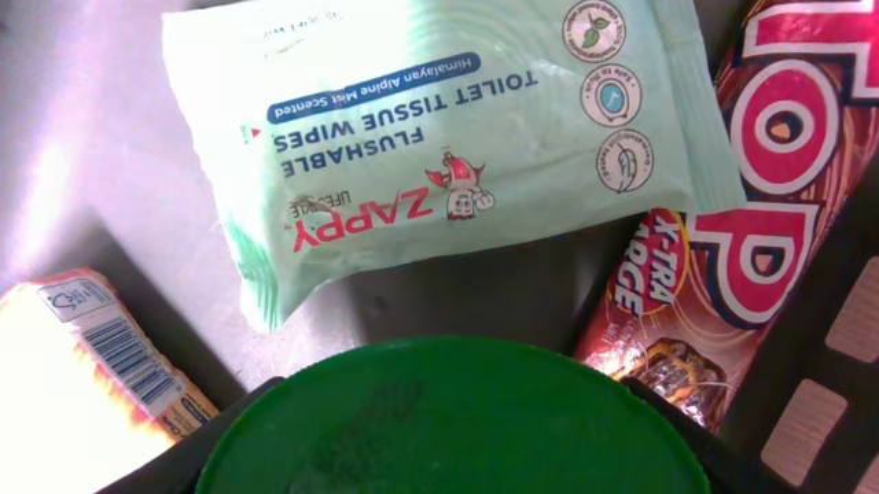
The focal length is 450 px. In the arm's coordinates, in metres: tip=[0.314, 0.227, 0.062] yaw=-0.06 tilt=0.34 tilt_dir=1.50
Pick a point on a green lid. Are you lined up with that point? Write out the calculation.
Green lid: pixel (456, 416)
Going straight down, the gripper lands at: (438, 340)
Offset right in the picture ≈ 0.003 m
Offset up in the picture ≈ 0.012 m, after correcting for the viewing angle (in raw pixels, the point is below the landing spot)
Picture right, in the arm's axes = (cos(yaw), sin(yaw)) = (cos(-0.06), sin(-0.06)) = (0.998, -0.060)
Picture up, in the arm's axes = (-sin(yaw), cos(yaw)) = (0.060, 0.998)
Move = offset right * picture right + offset up * picture up = 0.003 * (0.998, -0.060) + 0.012 * (0.060, 0.998) = (0.004, 0.012) m
Target = tip + move = (0.314, 0.227) + (0.004, 0.012) = (0.318, 0.239) m
Length of the move = sqrt(0.004^2 + 0.012^2) = 0.013 m
Lined up (within 0.02 m)? 0.013 < 0.02, so yes
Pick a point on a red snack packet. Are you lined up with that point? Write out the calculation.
Red snack packet: pixel (709, 272)
Going straight down, the gripper lands at: (438, 340)
Offset right in the picture ≈ 0.071 m
Offset up in the picture ≈ 0.025 m
Picture right, in the arm's axes = (cos(yaw), sin(yaw)) = (cos(-0.06), sin(-0.06)) = (0.998, -0.060)
Picture up, in the arm's axes = (-sin(yaw), cos(yaw)) = (0.060, 0.998)
Move = offset right * picture right + offset up * picture up = 0.071 * (0.998, -0.060) + 0.025 * (0.060, 0.998) = (0.072, 0.021) m
Target = tip + move = (0.314, 0.227) + (0.072, 0.021) = (0.386, 0.248) m
Length of the move = sqrt(0.072^2 + 0.021^2) = 0.075 m
Lined up (within 0.02 m)? 0.075 >= 0.02, so no
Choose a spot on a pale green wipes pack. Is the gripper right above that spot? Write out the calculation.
Pale green wipes pack: pixel (422, 129)
Going straight down, the gripper lands at: (438, 340)
Offset right in the picture ≈ -0.004 m
Offset up in the picture ≈ 0.059 m
Picture right, in the arm's axes = (cos(yaw), sin(yaw)) = (cos(-0.06), sin(-0.06)) = (0.998, -0.060)
Picture up, in the arm's axes = (-sin(yaw), cos(yaw)) = (0.060, 0.998)
Move = offset right * picture right + offset up * picture up = -0.004 * (0.998, -0.060) + 0.059 * (0.060, 0.998) = (0.000, 0.059) m
Target = tip + move = (0.314, 0.227) + (0.000, 0.059) = (0.314, 0.286) m
Length of the move = sqrt(0.000^2 + 0.059^2) = 0.059 m
Lined up (within 0.02 m)? 0.059 >= 0.02, so no
